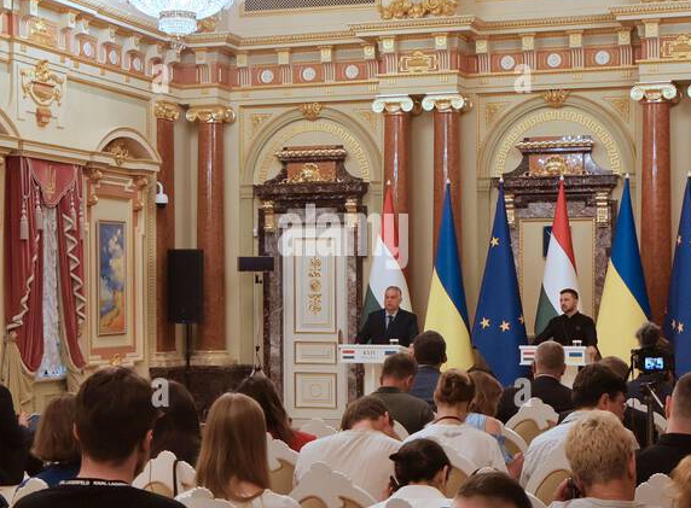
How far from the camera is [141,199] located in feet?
46.1

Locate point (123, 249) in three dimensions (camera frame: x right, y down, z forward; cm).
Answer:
(-240, -5, 1371)

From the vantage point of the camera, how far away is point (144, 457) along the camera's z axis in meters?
3.06

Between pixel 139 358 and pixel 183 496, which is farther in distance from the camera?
pixel 139 358

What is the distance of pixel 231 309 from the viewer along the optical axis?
14797mm

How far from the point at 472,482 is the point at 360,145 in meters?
11.5

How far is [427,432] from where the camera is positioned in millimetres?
4989

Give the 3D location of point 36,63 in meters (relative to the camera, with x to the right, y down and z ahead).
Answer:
(-2.97, -1.83, 12.20)

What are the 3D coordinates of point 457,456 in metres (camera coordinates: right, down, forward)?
(0.44, 0.79, 4.90)

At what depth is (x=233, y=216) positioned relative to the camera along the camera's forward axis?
14.9 meters

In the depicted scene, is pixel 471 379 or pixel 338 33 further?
pixel 338 33

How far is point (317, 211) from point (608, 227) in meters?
3.31

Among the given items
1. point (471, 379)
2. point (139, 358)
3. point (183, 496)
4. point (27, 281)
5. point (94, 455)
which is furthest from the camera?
point (139, 358)

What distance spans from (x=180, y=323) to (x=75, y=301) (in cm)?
206

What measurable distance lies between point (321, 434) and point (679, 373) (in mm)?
7322

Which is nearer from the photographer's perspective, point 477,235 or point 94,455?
point 94,455

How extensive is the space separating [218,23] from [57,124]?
119 inches

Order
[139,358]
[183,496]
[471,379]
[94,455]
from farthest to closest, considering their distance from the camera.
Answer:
1. [139,358]
2. [471,379]
3. [183,496]
4. [94,455]

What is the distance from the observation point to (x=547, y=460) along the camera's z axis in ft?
16.1

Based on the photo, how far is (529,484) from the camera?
4964 millimetres

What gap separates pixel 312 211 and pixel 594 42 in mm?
3668

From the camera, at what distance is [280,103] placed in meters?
14.8

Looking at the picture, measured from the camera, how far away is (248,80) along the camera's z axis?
586 inches
